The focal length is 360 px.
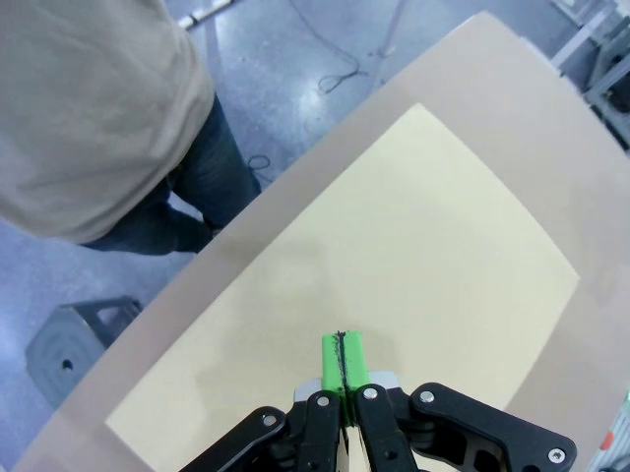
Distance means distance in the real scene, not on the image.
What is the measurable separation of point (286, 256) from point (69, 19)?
0.250 meters

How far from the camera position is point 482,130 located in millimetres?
417

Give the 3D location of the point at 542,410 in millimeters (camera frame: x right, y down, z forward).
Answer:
(287, 213, 352)

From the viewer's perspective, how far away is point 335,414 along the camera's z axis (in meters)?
0.094

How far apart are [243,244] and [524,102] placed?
0.445 metres

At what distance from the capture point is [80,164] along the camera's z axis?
307mm

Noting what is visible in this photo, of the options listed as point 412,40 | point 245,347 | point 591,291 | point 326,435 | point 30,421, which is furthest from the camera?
point 412,40

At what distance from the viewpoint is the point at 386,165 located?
9.91 inches

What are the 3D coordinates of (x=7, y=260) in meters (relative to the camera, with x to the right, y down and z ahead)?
(-1.401, 0.083, 1.196)

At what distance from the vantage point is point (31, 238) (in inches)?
48.43

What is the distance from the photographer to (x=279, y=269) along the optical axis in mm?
227

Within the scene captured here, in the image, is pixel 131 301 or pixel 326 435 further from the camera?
pixel 131 301

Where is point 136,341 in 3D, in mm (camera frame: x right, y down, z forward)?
(-179, 100, 319)

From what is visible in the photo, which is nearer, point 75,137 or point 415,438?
point 415,438

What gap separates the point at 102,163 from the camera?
0.333 meters

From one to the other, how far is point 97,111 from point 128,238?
1.017 feet

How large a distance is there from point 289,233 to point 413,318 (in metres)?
0.101

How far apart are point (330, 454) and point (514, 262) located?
23.4cm

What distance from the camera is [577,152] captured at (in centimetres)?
43.8

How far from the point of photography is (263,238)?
35.5 centimetres

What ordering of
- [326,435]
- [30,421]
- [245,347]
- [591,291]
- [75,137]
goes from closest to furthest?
[326,435], [245,347], [75,137], [591,291], [30,421]

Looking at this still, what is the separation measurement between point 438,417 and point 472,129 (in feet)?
1.366

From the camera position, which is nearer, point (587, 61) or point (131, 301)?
point (131, 301)
